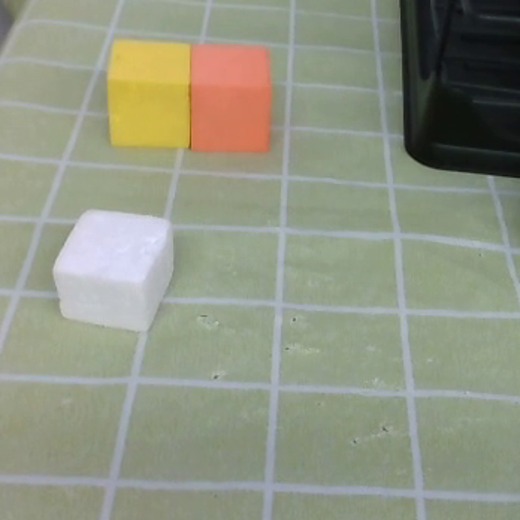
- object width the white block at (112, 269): 3.9 cm.
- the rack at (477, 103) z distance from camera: 37.9 cm.
